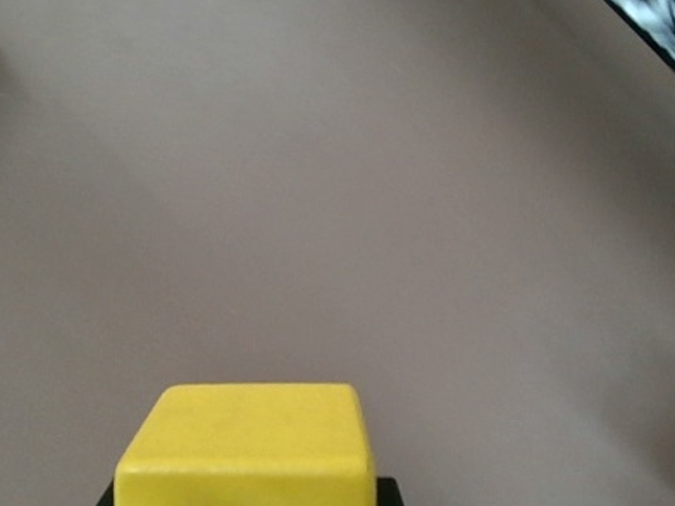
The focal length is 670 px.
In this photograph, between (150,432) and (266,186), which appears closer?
(150,432)

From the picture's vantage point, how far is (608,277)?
1.988ft

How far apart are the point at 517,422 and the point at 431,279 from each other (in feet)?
0.51

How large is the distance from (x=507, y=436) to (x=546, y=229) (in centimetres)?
19.1

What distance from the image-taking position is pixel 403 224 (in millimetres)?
593

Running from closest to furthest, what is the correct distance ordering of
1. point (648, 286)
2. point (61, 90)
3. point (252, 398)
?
point (252, 398)
point (61, 90)
point (648, 286)

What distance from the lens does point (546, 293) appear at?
0.60 metres

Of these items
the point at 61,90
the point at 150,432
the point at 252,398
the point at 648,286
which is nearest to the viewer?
the point at 150,432

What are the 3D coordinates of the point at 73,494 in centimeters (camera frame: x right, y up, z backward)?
(-24.4, -22.3, -59.4)

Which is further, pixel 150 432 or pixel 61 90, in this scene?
pixel 61 90

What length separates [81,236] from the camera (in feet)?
1.90

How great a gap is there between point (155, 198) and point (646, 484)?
51.8cm

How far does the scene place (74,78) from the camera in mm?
570

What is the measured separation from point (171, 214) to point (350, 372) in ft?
0.70

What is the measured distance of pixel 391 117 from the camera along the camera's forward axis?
587 millimetres

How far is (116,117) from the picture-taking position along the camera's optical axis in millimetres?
574

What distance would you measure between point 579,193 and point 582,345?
136mm

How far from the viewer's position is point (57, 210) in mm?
577

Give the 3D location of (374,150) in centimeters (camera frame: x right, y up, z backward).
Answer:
(3.2, 8.9, -58.8)

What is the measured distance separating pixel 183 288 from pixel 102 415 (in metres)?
0.14

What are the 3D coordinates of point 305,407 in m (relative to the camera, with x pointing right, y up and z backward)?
(-0.008, -0.037, -0.159)

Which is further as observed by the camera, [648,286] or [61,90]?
[648,286]

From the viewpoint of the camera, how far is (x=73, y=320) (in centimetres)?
58.4
